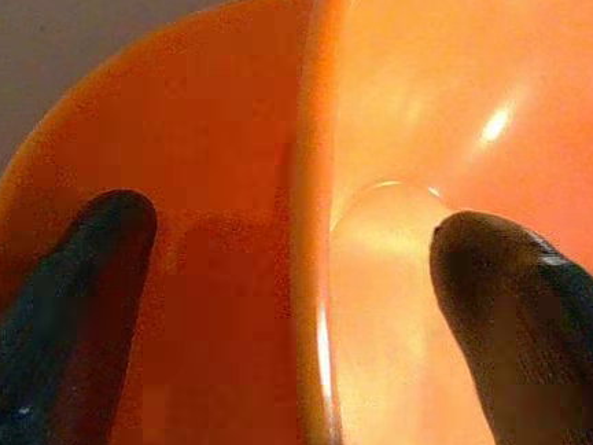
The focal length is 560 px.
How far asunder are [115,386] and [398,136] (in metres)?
0.10

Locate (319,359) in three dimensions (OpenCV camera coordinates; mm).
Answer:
(3, 17, 72)

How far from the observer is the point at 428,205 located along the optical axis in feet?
0.57

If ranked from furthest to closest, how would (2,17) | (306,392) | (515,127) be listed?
(515,127) → (2,17) → (306,392)

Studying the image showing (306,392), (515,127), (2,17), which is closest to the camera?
(306,392)

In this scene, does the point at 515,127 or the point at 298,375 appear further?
the point at 515,127

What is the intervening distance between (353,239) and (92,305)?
3.69 inches

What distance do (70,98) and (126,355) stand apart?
0.162 ft

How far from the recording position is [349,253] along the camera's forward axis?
152mm

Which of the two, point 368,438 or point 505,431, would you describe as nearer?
point 505,431

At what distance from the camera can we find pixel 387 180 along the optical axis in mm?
165

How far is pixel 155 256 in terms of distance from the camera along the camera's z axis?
0.314 ft

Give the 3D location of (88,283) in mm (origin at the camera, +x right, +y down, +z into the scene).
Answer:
(-26, 8, 70)

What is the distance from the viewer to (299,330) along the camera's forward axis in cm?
7.3

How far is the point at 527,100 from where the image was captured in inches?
6.48

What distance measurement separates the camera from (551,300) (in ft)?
0.24

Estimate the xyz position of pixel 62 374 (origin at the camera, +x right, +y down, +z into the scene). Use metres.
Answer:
(-0.027, 0.017, 0.063)

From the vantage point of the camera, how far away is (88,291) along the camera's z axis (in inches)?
2.72

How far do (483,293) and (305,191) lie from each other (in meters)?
0.03

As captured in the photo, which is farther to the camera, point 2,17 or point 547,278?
point 2,17

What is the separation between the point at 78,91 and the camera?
10.3 centimetres

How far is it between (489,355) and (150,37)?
8.4 centimetres

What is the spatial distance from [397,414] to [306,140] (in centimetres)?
9.4
